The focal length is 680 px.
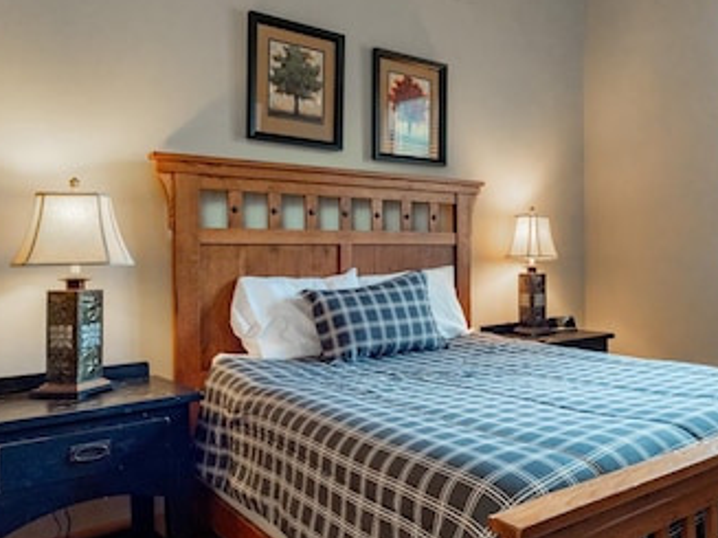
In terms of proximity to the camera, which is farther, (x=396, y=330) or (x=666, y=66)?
(x=666, y=66)

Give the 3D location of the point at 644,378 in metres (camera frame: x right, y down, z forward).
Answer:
(0.93, 0.36, 2.08)

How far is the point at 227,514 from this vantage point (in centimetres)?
244

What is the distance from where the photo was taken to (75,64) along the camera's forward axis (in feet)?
8.79

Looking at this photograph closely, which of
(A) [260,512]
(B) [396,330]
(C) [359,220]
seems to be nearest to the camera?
(A) [260,512]

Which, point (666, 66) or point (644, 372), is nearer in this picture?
point (644, 372)

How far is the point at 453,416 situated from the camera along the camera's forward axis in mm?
1727

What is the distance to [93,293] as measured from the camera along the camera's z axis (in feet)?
8.07

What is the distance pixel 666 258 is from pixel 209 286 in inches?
94.2

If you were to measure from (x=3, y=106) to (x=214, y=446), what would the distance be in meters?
1.37

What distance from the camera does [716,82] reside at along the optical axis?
10.7ft

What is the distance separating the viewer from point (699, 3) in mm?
3320

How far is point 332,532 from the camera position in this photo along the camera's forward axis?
5.61ft

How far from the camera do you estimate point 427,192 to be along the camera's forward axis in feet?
11.2

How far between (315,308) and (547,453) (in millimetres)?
1515

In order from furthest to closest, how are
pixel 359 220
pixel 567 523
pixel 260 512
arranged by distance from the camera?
pixel 359 220 > pixel 260 512 > pixel 567 523

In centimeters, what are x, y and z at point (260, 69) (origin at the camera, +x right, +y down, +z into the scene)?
(-40, -86, 301)

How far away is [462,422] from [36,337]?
5.52 feet

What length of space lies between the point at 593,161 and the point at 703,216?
0.85 metres

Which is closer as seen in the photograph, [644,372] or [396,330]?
[644,372]

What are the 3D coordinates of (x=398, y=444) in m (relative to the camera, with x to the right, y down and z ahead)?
(0.10, 0.39, 1.55)

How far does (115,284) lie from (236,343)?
0.50 meters

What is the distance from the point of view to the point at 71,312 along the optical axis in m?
2.40
